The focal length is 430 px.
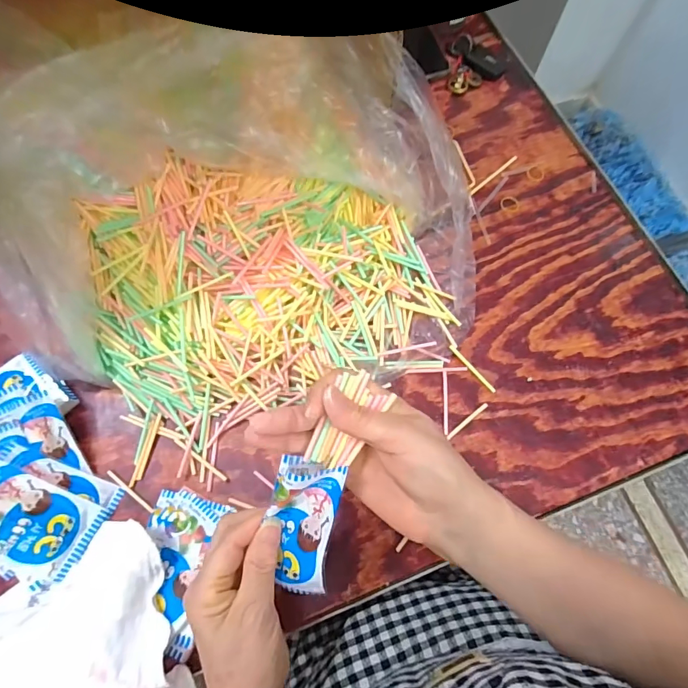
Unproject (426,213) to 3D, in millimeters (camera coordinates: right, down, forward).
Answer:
(88, -139, 459)

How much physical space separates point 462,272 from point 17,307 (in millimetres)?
404

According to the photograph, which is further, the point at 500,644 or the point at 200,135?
the point at 200,135

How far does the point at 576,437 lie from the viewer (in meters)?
0.410

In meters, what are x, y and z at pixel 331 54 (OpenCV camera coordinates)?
(-0.012, -0.271, 0.401)

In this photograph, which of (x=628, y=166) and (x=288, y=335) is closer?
(x=288, y=335)

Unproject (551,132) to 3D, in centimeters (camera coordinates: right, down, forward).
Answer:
(25.9, -26.3, 53.4)

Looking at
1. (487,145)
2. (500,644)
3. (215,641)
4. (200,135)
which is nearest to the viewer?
(215,641)

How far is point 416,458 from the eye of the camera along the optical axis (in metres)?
0.259

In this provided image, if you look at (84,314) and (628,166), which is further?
(628,166)

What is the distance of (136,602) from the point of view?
12.83 inches

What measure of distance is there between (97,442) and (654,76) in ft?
4.994

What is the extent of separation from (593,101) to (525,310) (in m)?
1.119

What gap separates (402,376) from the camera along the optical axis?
430 millimetres

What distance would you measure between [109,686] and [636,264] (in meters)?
0.616

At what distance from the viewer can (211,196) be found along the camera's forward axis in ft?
1.346

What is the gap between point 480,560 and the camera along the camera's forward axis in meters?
0.273

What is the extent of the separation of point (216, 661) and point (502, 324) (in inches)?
14.72

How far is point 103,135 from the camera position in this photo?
0.392m

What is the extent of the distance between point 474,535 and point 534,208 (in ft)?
1.255

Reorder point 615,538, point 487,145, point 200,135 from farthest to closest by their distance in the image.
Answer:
1. point 615,538
2. point 487,145
3. point 200,135

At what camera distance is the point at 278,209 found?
417mm

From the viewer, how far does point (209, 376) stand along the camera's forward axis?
41.7 centimetres
